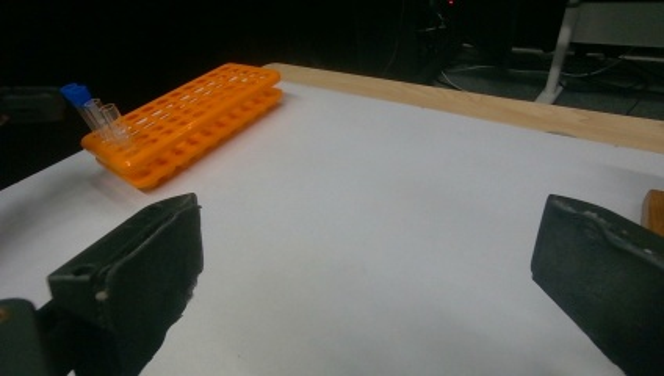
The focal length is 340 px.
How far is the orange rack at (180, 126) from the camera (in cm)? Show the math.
Physical size ≈ 23.8 cm
Edge pixels: (108, 168), (278, 76)
Apparent size = √((278 - 108)² + (168 - 76)²) = 193 px
Distance from the camera = focal length × physical size / apparent size = 340 × 23.8 / 193 = 41.9 cm
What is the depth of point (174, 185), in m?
0.390
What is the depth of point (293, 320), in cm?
24.0
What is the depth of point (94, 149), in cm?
39.2
